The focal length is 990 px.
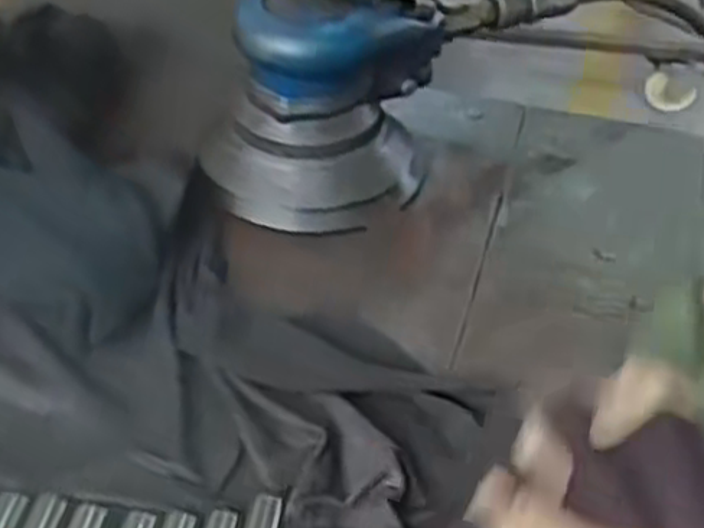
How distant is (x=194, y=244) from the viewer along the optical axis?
0.455 metres

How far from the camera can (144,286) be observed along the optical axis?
429 millimetres

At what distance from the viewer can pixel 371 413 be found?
1.307 feet

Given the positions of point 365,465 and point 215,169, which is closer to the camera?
point 365,465

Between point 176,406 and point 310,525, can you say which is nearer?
point 310,525

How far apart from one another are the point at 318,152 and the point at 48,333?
0.499ft

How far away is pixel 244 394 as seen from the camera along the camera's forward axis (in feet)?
1.317

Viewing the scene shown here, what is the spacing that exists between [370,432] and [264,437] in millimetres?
41

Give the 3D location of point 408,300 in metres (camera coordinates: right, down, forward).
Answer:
(0.026, 0.017, 0.459)

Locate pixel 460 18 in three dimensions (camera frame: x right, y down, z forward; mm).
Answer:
(57, -128, 513)

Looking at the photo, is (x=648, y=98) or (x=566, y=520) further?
(x=648, y=98)

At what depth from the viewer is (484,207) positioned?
0.514m

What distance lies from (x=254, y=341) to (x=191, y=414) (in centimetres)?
4.3

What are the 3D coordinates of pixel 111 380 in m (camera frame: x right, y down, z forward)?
(-0.100, 0.048, 0.412)

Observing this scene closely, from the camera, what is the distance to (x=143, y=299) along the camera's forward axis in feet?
1.397

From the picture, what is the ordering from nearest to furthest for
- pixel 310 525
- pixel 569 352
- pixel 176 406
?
pixel 310 525
pixel 176 406
pixel 569 352

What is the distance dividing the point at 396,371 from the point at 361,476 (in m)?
0.056

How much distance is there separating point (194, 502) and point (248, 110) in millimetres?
205

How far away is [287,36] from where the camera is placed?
17.90 inches

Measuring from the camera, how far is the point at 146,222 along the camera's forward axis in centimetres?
44.7

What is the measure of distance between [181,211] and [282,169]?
0.053 metres

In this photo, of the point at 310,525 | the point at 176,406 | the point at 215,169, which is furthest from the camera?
the point at 215,169

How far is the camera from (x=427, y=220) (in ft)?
1.631
